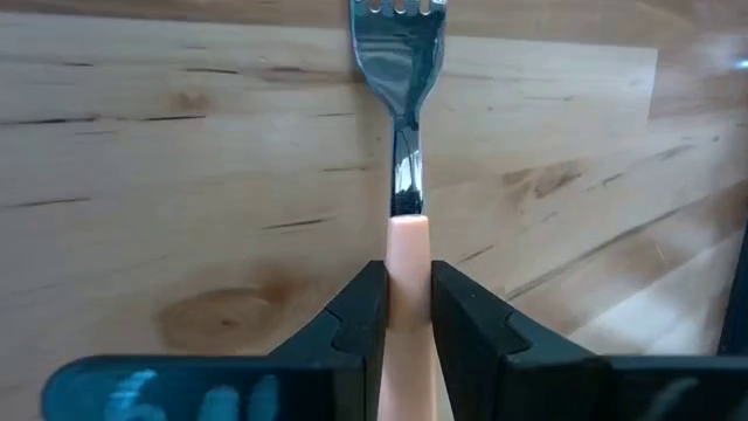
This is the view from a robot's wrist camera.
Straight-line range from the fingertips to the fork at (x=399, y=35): 6 cm.
